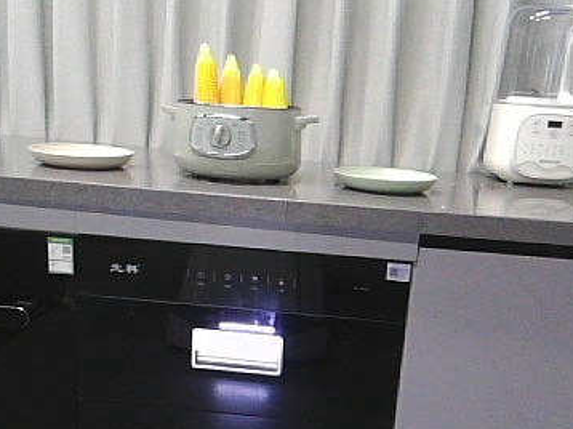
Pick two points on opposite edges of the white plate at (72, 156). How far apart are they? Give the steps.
Physical size ≈ 17.8 cm
Edge pixels: (34, 156), (132, 156)
Size in the image = 132 - 34 = 98 px
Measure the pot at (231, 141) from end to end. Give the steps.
Physical size ≈ 23.8 cm
Edge pixels: (173, 137), (300, 146)
Size in the image = √((300 - 173)² + (146 - 137)²) = 127 px
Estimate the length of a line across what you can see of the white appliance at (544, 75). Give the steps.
Physical size ≈ 36.9 cm
Edge pixels: (532, 181), (552, 7)
Size in the image = √((552 - 532)² + (181 - 7)²) = 175 px
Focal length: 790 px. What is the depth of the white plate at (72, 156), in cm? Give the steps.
Depth = focal length × physical size / size in the image = 790 × 17.8 / 98 = 143.5 cm
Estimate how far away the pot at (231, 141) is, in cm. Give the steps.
Depth = focal length × physical size / size in the image = 790 × 23.8 / 127 = 148.0 cm
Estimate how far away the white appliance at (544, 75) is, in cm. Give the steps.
Depth = focal length × physical size / size in the image = 790 × 36.9 / 175 = 166.6 cm
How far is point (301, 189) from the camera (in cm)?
146.0
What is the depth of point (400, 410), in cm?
145.0
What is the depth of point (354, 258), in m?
1.37
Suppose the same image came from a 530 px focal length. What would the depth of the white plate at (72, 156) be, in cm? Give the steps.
Depth = focal length × physical size / size in the image = 530 × 17.8 / 98 = 96.3 cm
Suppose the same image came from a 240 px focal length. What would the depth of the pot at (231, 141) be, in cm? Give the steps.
Depth = focal length × physical size / size in the image = 240 × 23.8 / 127 = 45.0 cm
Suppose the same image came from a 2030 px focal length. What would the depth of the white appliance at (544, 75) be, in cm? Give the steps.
Depth = focal length × physical size / size in the image = 2030 × 36.9 / 175 = 428.0 cm
